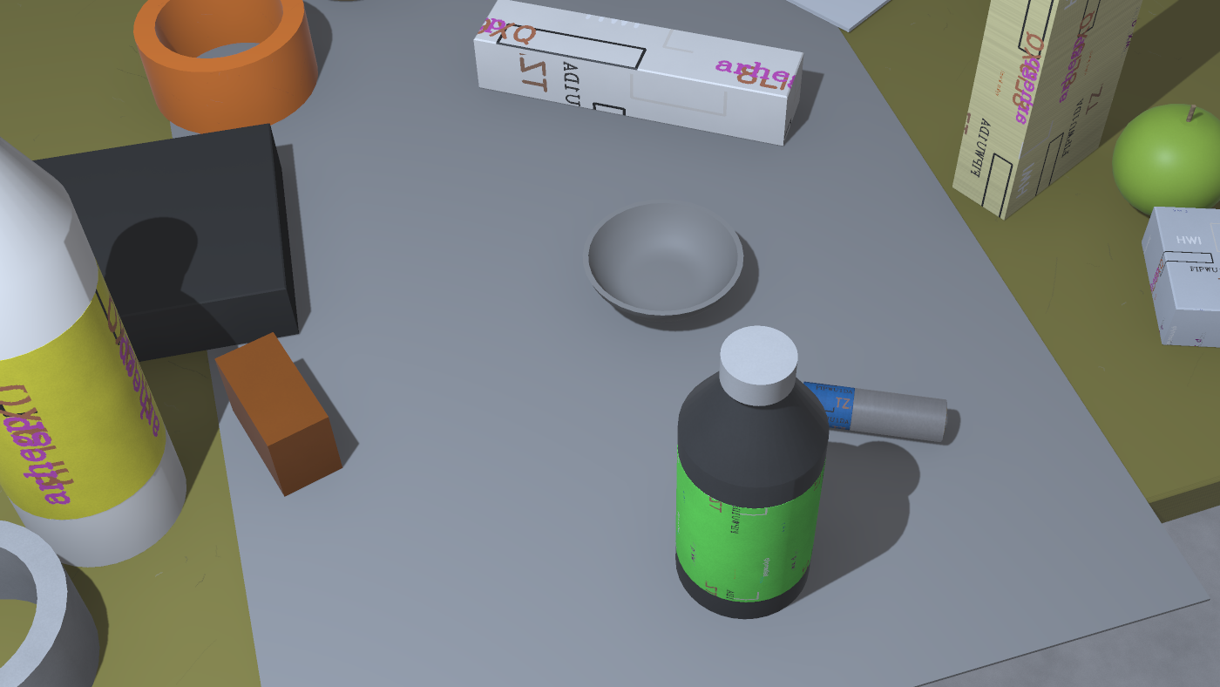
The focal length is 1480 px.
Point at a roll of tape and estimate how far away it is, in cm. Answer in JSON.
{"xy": [228, 80], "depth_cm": 85.8}
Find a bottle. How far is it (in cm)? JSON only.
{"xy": [748, 479], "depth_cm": 58.7}
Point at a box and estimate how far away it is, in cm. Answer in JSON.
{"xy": [640, 71], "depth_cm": 86.0}
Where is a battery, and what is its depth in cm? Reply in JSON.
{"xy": [883, 411], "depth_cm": 71.6}
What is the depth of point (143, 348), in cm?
76.5
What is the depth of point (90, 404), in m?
0.62
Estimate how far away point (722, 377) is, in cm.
57.6
